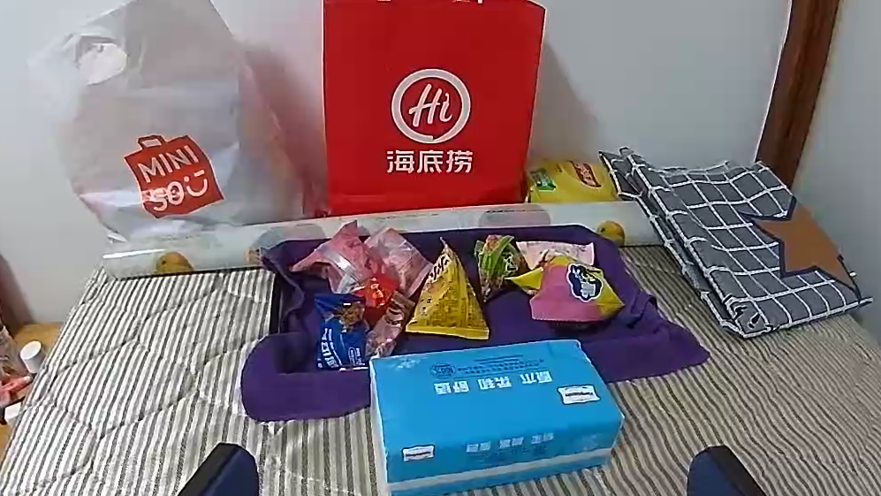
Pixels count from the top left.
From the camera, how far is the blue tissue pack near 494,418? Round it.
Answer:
33 cm or so.
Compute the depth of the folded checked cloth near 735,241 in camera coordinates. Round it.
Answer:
I'd estimate 61 cm.
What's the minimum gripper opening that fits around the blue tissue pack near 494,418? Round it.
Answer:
Something like 9 cm.
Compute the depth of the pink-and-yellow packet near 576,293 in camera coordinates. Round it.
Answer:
46 cm or so.
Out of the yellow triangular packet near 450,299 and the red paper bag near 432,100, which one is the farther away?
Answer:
I think the red paper bag.
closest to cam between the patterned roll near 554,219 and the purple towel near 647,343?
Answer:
The purple towel sits closer.
